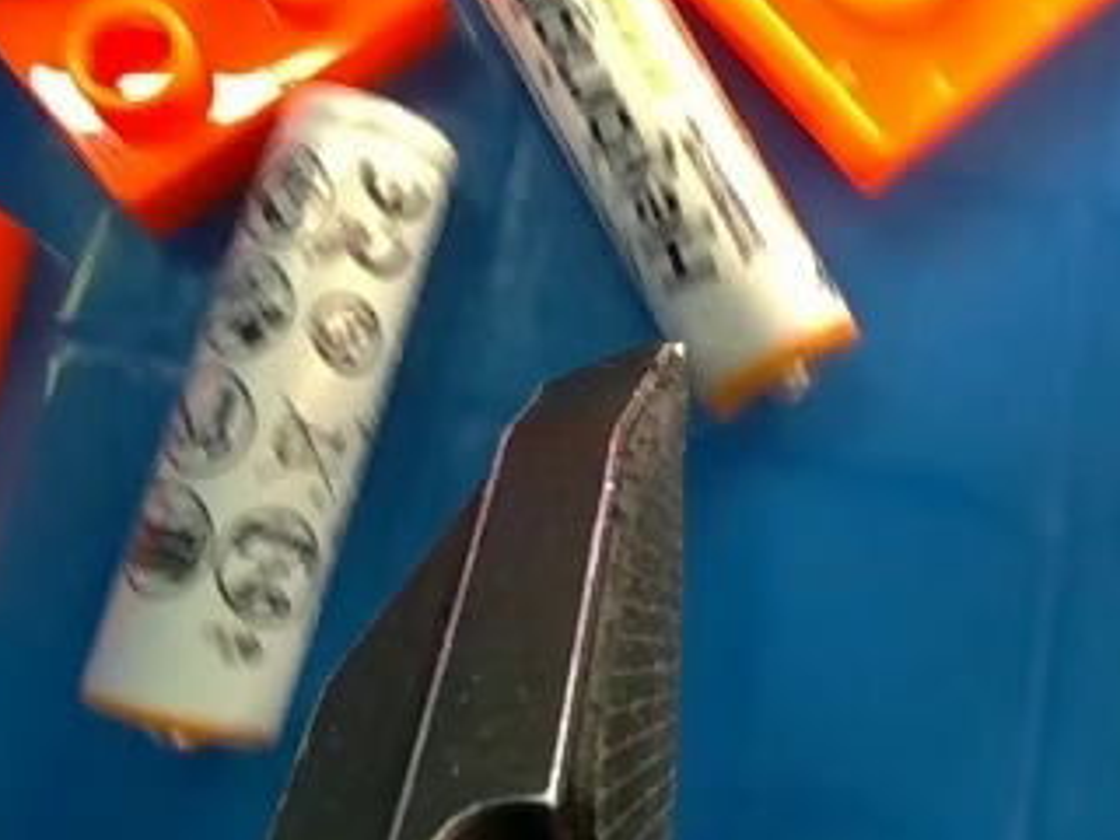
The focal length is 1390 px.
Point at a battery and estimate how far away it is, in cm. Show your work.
Location: (719, 257)
Edges: (573, 162), (712, 82)
Size in pixels = sqrt((712 - 573)**2 + (162 - 82)**2) = 160 px
True size ~ 1.3 cm
Depth = focal length * true size / size in pixels = 1390 * 1.3 / 160 = 11.3 cm
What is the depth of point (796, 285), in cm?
11.0
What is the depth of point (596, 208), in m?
0.122
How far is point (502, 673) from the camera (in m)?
0.069
